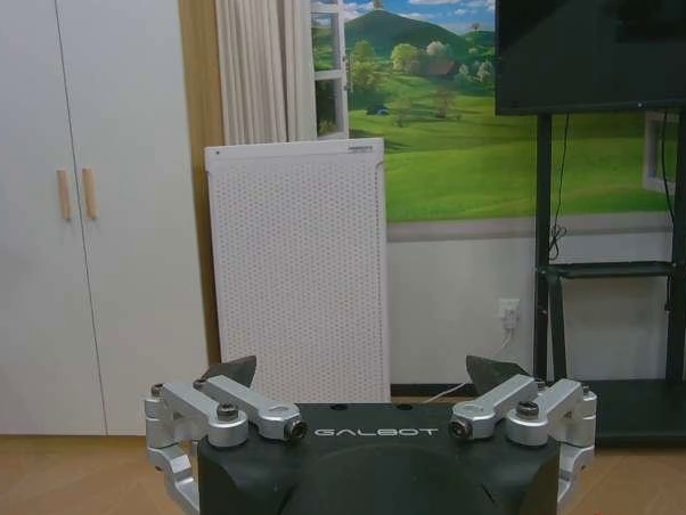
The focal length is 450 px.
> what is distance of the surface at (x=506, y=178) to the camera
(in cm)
182.0
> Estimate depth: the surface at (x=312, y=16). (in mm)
1799
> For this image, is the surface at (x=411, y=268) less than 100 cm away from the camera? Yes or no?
No
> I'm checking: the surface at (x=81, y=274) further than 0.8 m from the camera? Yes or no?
Yes
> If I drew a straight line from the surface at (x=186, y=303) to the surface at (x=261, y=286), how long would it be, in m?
0.274
